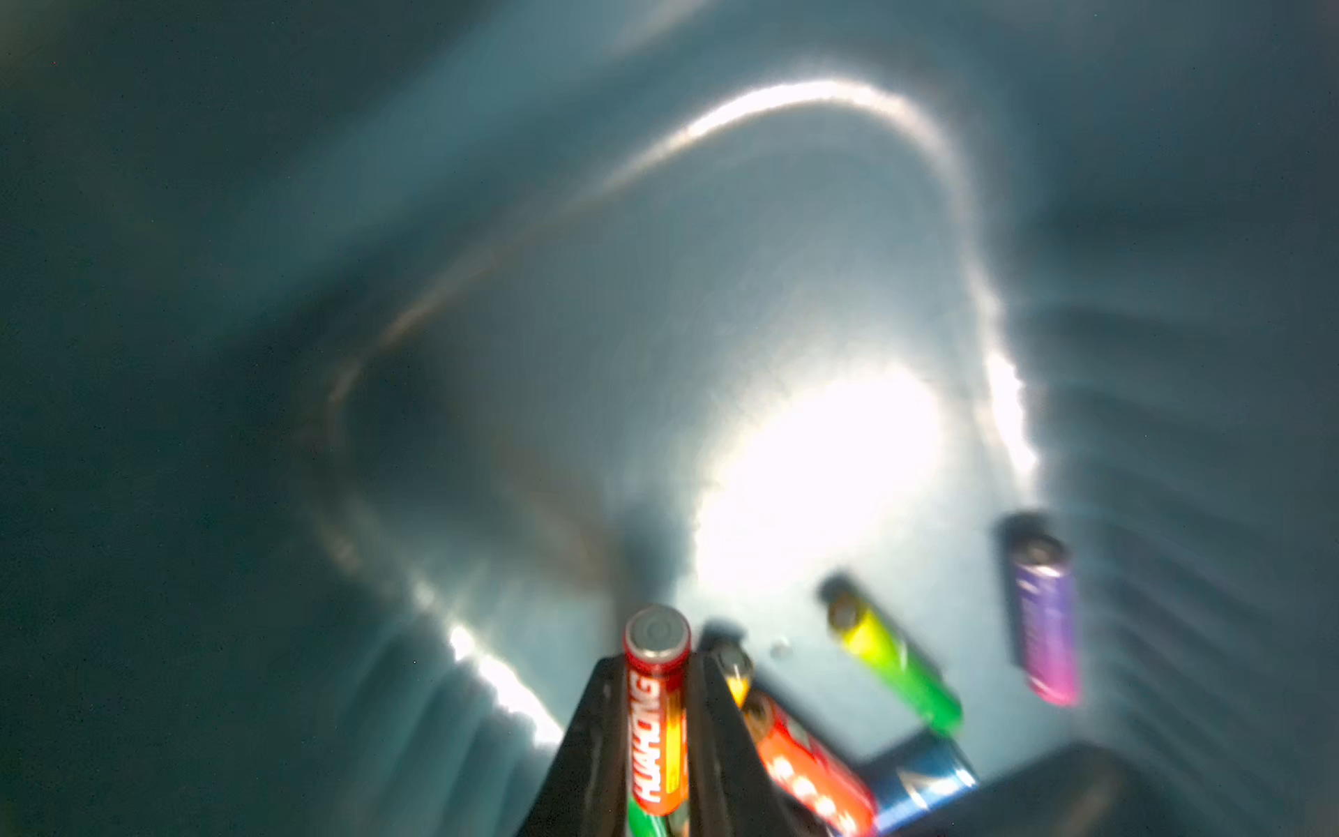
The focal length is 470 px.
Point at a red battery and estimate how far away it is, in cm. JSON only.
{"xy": [657, 635], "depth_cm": 8.8}
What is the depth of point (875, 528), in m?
0.10
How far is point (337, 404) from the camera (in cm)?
9.1
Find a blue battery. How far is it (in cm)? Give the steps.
Pixel: (923, 774)
Edges: (876, 799), (961, 752)
Size in pixels = √((961 - 876)² + (799 - 752)²) = 97 px
Real size ≈ 2.7 cm
Depth = focal length · real size / size in pixels = 470 · 2.7 / 97 = 13.1 cm
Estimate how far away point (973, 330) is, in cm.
8.7
